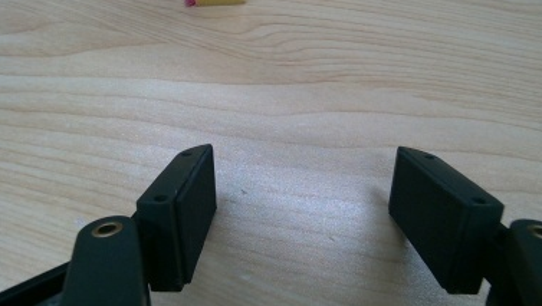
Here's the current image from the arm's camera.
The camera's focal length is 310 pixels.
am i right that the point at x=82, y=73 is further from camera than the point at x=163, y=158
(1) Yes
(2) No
(1) Yes

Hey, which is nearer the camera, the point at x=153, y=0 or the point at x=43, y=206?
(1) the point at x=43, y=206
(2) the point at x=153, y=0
(1) the point at x=43, y=206

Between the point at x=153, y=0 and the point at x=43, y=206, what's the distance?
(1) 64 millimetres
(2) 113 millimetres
(2) 113 millimetres

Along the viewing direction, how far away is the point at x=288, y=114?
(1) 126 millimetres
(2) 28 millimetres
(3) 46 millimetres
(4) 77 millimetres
(1) 126 millimetres

